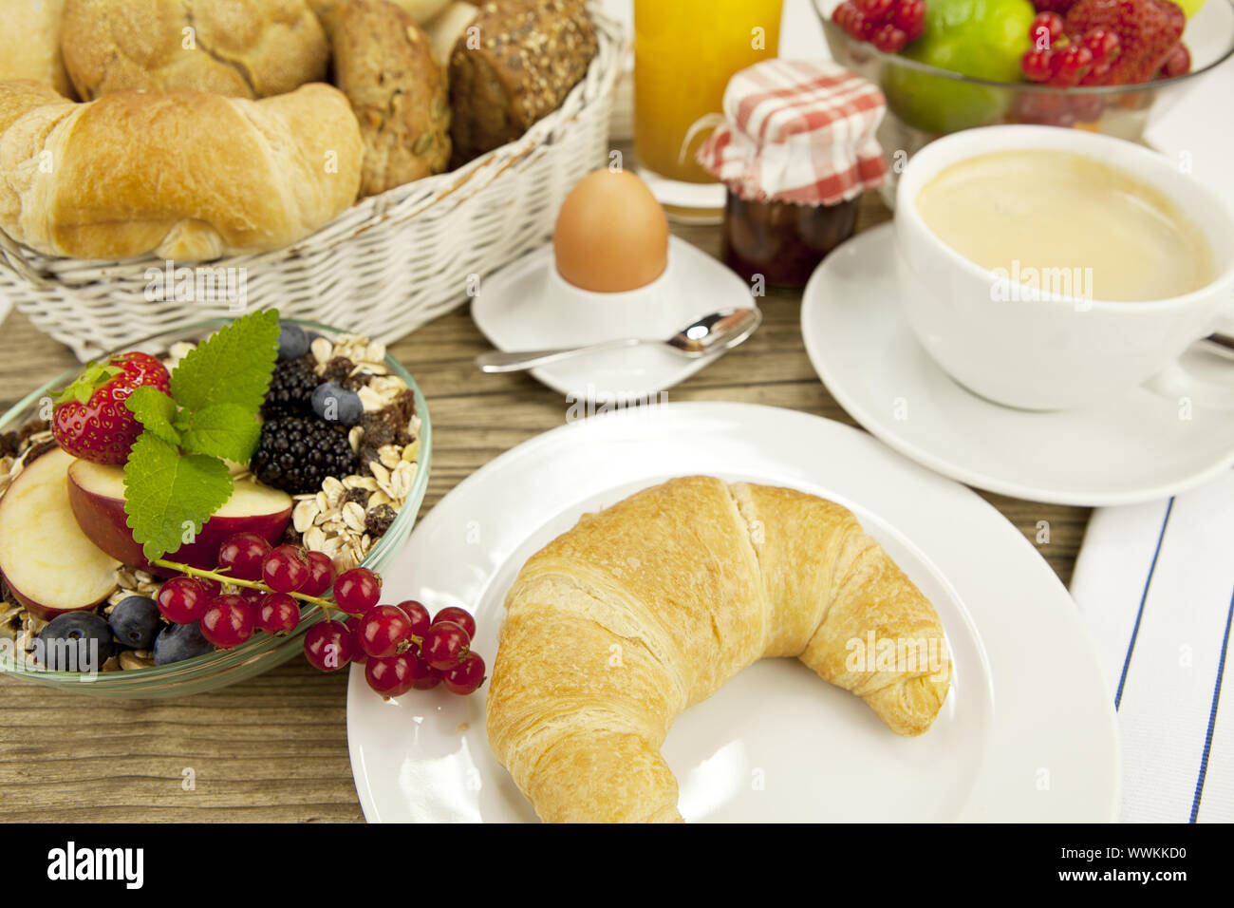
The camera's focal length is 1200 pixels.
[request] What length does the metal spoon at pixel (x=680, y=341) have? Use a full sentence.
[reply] At full length, the metal spoon at pixel (x=680, y=341) measures close to 115 mm.
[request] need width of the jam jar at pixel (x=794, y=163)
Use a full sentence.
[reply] The jam jar at pixel (x=794, y=163) has a width of 72 mm.
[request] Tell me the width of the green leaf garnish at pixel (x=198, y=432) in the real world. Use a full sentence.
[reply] The real-world width of the green leaf garnish at pixel (x=198, y=432) is close to 41 mm.
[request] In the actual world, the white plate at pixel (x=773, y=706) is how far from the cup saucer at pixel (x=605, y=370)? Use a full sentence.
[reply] The distance separating the white plate at pixel (x=773, y=706) and the cup saucer at pixel (x=605, y=370) is roughly 156 mm.
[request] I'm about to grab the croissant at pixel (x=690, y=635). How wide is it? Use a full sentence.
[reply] Measured across, the croissant at pixel (x=690, y=635) comes to 129 mm.
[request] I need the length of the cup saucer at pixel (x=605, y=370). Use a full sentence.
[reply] The actual length of the cup saucer at pixel (x=605, y=370) is close to 115 mm.
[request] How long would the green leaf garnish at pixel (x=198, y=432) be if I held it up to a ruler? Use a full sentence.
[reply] Tip to tip, the green leaf garnish at pixel (x=198, y=432) measures about 81 mm.
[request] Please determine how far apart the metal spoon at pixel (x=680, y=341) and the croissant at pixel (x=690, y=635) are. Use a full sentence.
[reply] The segment joining the metal spoon at pixel (x=680, y=341) and the croissant at pixel (x=690, y=635) has a length of 155 mm.
